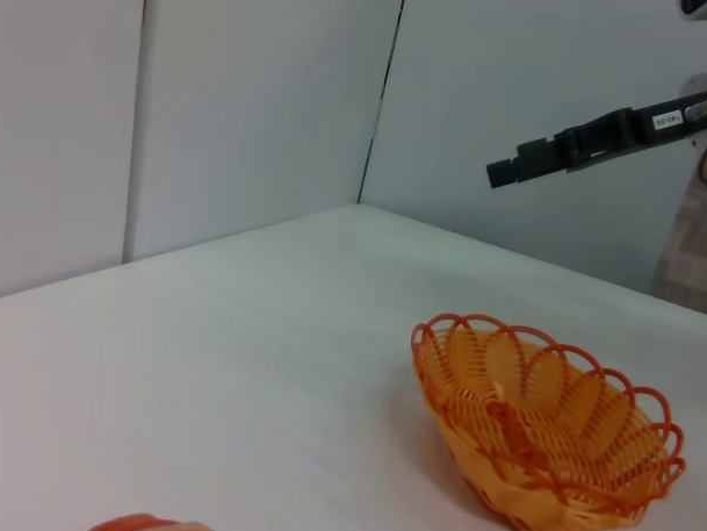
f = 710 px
Seen from the camera, pixel <615, 316> lies at a depth of 67 centimetres.
From the viewpoint of this photo, pixel <549, 485> is 31 centimetres away.
In camera coordinates, pixel <576, 210> has a depth of 79 centimetres.
The depth of pixel <34, 353> is 40 centimetres.
Straight-line distance, pixel <549, 485> to pixel <175, 200>: 38 centimetres.
